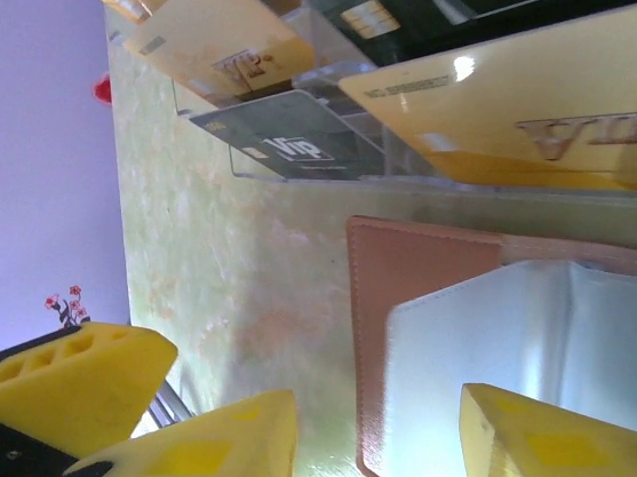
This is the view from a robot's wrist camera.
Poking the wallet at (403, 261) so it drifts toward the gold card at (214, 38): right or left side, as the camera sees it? right
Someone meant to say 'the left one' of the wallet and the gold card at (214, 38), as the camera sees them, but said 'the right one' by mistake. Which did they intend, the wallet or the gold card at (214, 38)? the gold card
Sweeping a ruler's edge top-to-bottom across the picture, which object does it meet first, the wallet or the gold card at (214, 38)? the gold card
